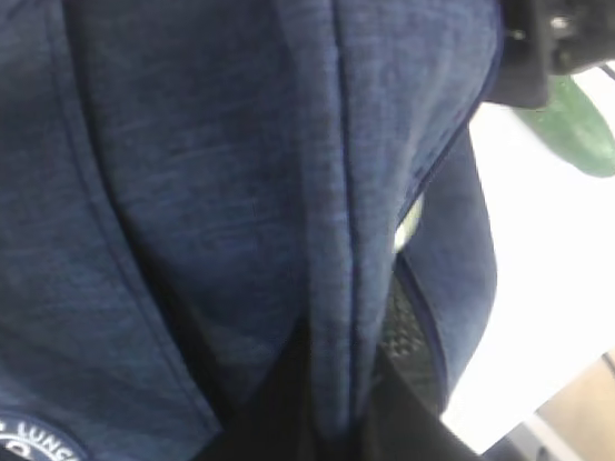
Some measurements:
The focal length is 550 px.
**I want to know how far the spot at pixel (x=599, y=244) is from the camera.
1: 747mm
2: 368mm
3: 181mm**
2: 368mm

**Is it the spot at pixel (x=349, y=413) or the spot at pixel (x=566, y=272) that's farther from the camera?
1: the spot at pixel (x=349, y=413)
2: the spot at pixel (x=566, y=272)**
2: the spot at pixel (x=566, y=272)

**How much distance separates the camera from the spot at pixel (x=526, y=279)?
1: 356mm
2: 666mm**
1: 356mm

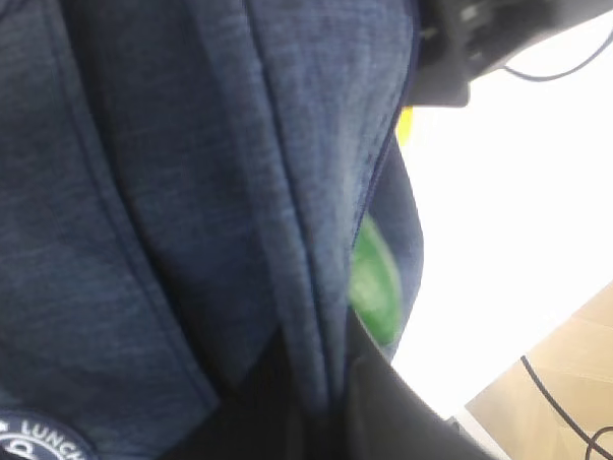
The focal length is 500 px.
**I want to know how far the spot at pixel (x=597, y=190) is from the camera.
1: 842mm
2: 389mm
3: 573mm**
2: 389mm

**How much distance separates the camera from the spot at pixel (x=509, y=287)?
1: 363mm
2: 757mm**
1: 363mm

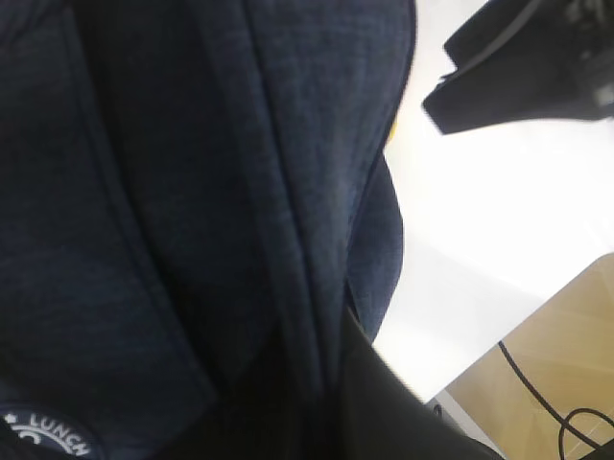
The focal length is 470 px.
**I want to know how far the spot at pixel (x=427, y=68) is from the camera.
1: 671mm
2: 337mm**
2: 337mm

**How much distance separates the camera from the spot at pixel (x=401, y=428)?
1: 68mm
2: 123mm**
1: 68mm

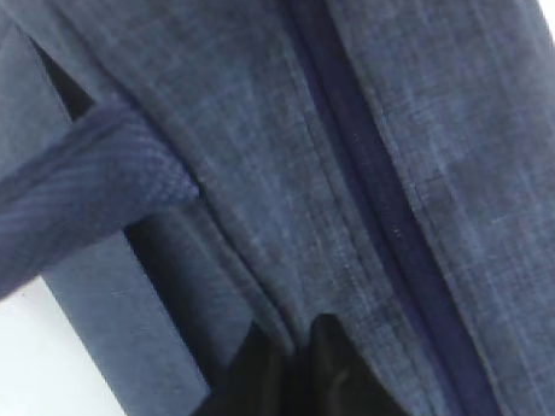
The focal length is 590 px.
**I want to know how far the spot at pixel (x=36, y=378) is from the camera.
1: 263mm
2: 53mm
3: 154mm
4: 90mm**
1: 263mm

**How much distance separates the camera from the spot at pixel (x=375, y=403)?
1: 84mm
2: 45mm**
1: 84mm

